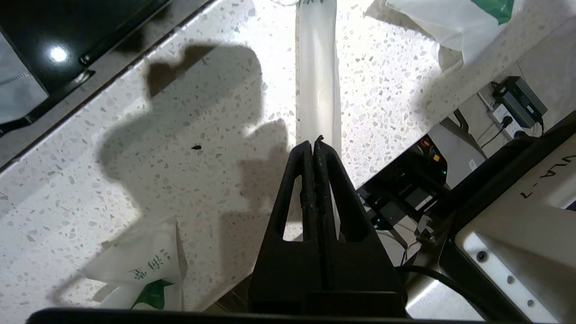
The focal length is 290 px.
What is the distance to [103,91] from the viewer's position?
17.9 centimetres

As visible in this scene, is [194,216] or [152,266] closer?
[152,266]

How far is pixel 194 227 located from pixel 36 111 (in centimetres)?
11.6

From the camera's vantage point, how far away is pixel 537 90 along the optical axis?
1215mm

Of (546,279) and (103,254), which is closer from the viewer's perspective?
(103,254)

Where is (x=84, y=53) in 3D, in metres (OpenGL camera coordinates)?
(-0.118, 0.066, -0.169)

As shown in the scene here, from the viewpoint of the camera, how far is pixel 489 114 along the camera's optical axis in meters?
1.23

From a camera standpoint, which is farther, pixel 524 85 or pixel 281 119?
pixel 524 85

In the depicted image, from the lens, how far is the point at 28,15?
0.521 ft

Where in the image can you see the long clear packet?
[317,80]

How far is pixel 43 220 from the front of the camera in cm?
19.4

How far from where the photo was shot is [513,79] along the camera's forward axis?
116.1 centimetres

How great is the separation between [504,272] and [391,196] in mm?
677

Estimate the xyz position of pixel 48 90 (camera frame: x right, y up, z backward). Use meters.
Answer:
(-0.137, 0.044, -0.166)

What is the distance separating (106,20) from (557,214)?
341 mm

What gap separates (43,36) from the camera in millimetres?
162

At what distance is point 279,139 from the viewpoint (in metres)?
0.20

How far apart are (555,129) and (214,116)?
37.3 centimetres
